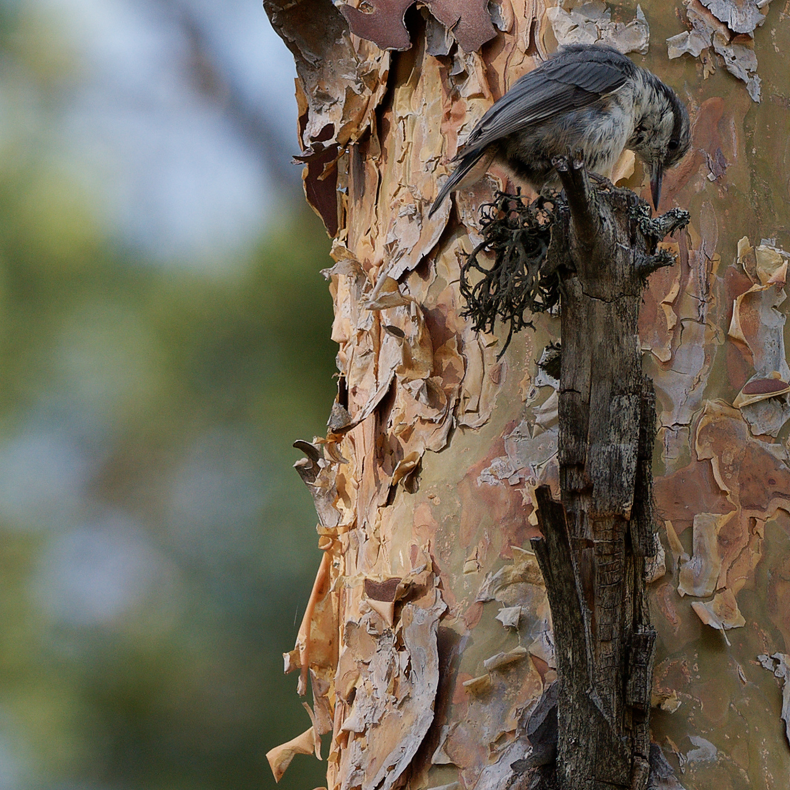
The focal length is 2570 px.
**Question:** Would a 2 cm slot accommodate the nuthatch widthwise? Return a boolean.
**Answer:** False

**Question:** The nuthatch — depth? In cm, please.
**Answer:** About 113.6 cm

